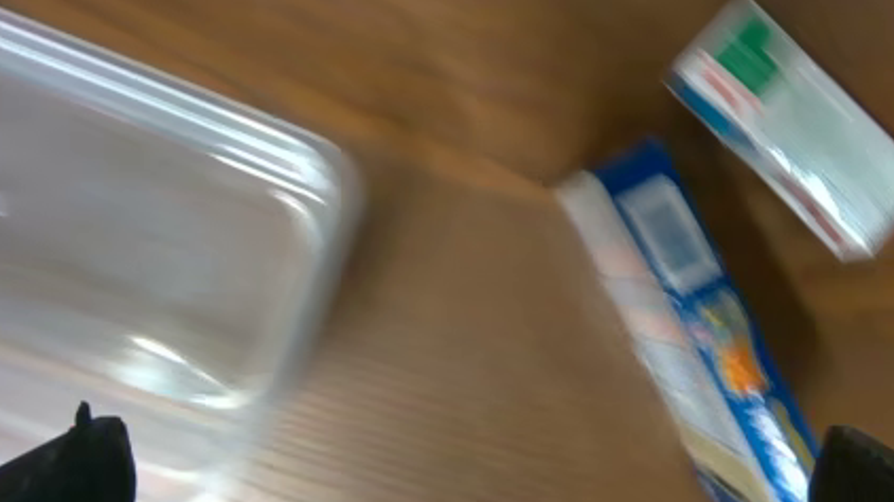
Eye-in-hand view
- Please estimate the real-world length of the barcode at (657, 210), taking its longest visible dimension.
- 1.5 inches
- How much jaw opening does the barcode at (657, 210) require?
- 0.8 inches
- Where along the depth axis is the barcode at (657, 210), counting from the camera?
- 8.9 inches
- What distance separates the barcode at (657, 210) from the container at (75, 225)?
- 9.8 inches
